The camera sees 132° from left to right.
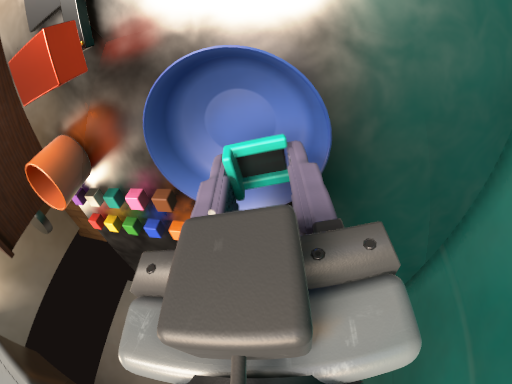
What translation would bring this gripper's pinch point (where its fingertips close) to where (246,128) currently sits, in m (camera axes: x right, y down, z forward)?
(-0.013, -0.042, 0.053)

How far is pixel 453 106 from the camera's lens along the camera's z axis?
0.159m

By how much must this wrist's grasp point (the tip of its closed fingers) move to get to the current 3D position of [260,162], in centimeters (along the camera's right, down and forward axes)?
(0.0, 0.0, -1.0)

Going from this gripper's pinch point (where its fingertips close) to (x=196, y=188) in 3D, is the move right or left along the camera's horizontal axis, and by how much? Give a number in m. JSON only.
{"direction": "left", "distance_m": 0.066}

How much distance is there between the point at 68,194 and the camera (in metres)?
0.229

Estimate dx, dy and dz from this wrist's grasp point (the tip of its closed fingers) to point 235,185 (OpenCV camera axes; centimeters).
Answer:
(-1.6, 1.6, -1.7)

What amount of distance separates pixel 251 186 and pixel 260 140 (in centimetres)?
3.5

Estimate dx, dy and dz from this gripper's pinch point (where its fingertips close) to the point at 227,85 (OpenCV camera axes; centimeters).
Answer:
(-2.9, -7.4, 2.3)

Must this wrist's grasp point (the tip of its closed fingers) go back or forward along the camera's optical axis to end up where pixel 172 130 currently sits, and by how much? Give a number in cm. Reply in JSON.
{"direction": "forward", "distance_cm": 4.5}

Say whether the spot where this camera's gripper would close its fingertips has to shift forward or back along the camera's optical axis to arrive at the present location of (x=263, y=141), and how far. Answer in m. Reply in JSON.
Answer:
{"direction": "back", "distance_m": 0.025}

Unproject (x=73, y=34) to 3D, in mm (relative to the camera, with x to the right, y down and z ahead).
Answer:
(-143, -124, 100)

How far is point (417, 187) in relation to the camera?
0.240 m

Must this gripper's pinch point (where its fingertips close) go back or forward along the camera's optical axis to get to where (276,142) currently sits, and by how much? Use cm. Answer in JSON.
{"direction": "back", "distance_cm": 2.6}

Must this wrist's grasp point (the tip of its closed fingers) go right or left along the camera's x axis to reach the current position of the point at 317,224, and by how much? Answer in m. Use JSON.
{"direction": "right", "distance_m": 0.021}

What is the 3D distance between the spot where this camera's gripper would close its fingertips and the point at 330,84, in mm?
101

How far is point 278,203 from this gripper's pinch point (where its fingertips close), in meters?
0.071

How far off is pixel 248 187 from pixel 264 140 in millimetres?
38

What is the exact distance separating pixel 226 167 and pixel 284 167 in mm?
42

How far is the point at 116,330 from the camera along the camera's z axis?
9.370ft

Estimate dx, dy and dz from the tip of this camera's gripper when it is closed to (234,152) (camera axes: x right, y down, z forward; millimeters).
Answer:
(-17, -4, -22)
